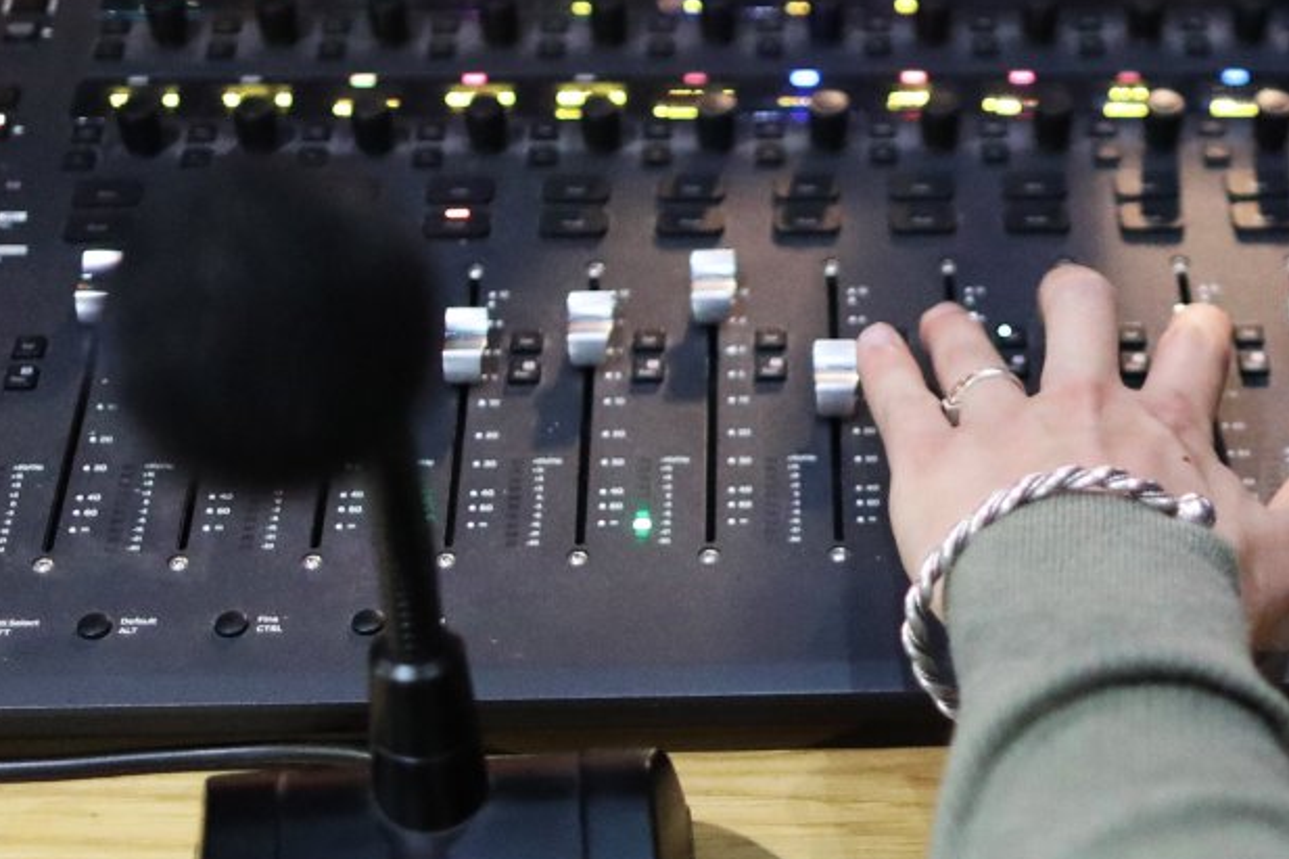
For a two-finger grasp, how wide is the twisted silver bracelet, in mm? 56 mm
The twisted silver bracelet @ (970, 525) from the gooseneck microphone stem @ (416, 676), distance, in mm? 153 mm
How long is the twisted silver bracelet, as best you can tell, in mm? 80 mm
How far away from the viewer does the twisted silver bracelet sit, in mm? 883 mm
